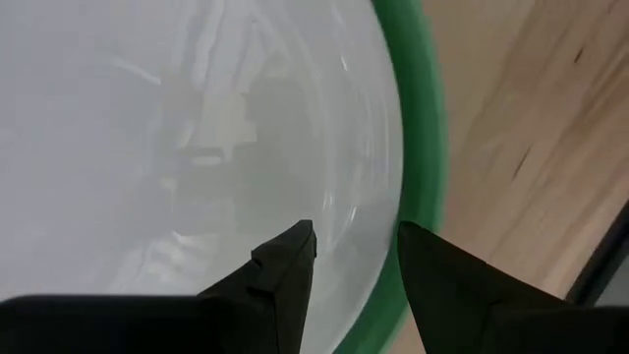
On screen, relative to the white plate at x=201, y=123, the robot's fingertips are lower.
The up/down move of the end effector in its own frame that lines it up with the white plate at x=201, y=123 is 3.3 cm up.
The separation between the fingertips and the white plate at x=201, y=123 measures 7.4 cm.
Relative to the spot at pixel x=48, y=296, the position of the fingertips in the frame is higher.
